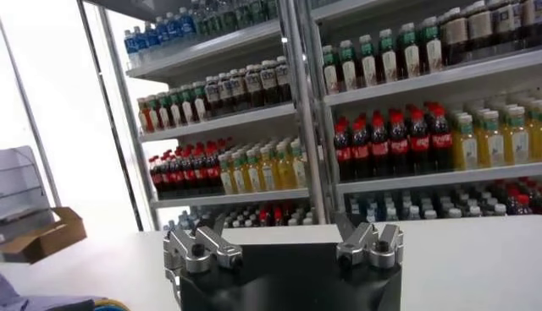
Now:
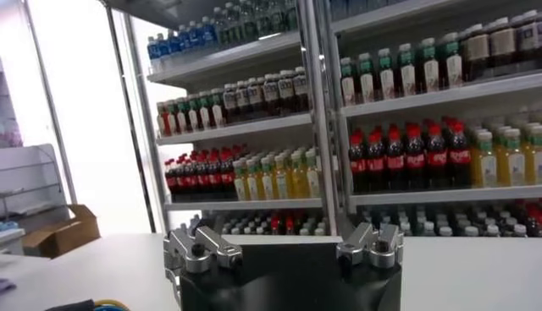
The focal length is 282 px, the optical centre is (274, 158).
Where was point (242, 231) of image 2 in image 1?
[231, 225]
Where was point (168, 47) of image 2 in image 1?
[145, 41]
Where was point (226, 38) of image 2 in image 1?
[205, 29]
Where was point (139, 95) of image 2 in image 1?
[119, 91]
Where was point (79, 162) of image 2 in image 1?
[60, 163]
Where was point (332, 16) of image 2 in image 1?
[312, 3]
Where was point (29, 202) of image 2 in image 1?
[9, 207]
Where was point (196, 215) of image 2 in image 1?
[185, 212]
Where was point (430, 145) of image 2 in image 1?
[413, 131]
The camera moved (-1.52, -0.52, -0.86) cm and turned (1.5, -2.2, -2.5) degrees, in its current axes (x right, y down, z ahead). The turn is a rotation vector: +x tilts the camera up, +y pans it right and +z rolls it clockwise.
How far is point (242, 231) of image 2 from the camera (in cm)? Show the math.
Same point in image 1: (231, 225)
Lens distortion: small
Corrected for the turn = (231, 225) rotated by (-1.5, 2.2, 2.5) degrees = (239, 231)
Disparity in x = 239 - 242 = -3 px, too small to triangulate
Estimated depth ≈ 142.1 cm
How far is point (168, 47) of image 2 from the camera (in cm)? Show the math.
Same point in image 1: (145, 41)
Lens distortion: small
Corrected for the turn = (145, 41) rotated by (-1.5, 2.2, 2.5) degrees = (164, 46)
Disparity in x = 164 - 168 = -4 px, too small to triangulate
Estimated depth ≈ 145.5 cm
